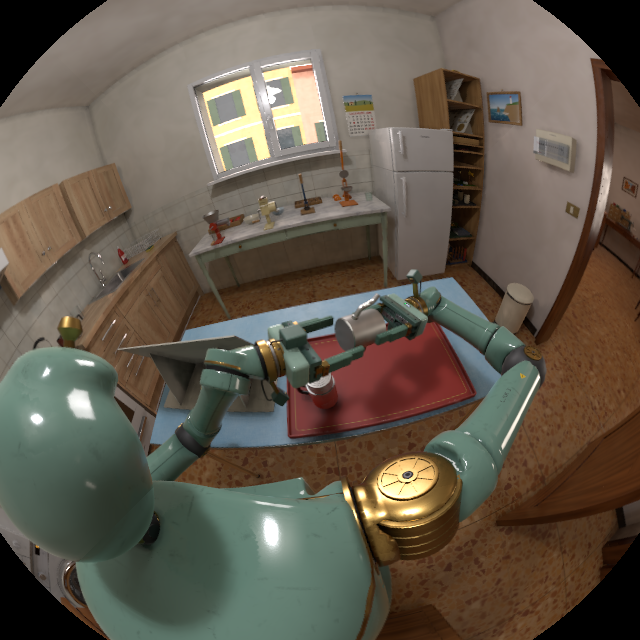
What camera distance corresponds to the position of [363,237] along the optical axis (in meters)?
2.472

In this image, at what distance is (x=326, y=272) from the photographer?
8.346 feet

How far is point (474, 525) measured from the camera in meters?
0.664

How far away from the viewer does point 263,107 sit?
137.2 cm

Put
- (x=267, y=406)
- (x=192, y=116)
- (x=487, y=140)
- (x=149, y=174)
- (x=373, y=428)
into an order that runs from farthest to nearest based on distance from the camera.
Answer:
(x=149, y=174) → (x=192, y=116) → (x=487, y=140) → (x=267, y=406) → (x=373, y=428)

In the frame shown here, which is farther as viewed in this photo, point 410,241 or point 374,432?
point 410,241

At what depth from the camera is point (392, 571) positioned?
23.79 inches

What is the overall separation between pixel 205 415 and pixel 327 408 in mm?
309

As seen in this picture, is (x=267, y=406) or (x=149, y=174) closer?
(x=267, y=406)

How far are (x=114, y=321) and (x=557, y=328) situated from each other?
3.691 m

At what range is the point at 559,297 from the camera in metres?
1.015

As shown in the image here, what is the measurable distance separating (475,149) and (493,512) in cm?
280.1

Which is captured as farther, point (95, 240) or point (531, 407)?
point (95, 240)

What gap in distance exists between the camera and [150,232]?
206.0 cm

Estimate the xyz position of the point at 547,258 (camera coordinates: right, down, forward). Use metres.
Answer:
(1.718, -0.464, 1.097)

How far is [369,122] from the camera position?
160.0 cm

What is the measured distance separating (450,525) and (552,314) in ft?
6.284

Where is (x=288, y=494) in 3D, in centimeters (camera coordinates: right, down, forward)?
(-3.6, 20.2, 21.3)

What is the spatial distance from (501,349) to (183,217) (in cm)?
275.5

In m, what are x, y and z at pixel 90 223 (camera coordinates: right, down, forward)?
(-2.040, -0.858, 1.195)

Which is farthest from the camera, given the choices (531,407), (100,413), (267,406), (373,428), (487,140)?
(487,140)

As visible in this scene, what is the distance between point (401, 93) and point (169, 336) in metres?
3.276

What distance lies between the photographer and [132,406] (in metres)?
1.202
